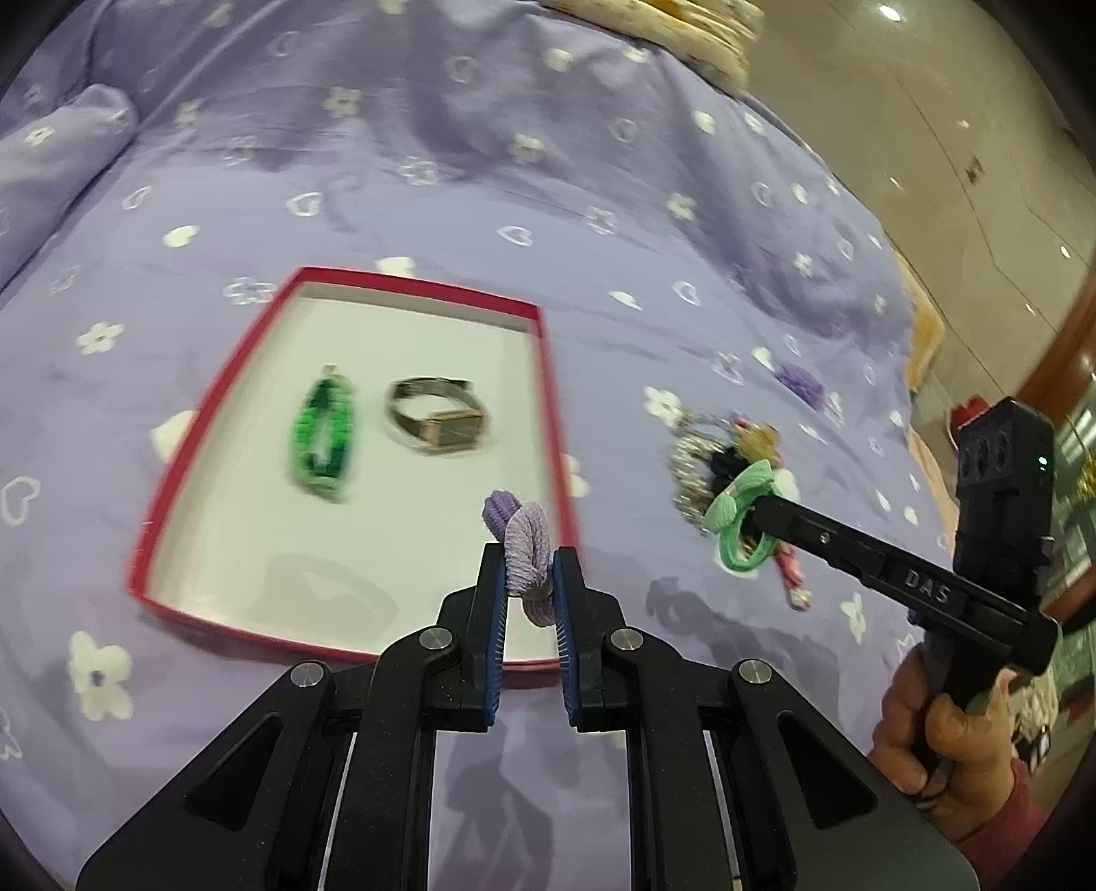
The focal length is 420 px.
The bedspread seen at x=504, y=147 or the shallow red-rimmed tray: which one is farther away from the camera?
Answer:
bedspread
Is the gold square-faced watch's width under 3 cm? Answer yes or no.
Answer:
No
depth of the gold square-faced watch
Answer in centimeters. Leave out the unit.
Answer:
24.4
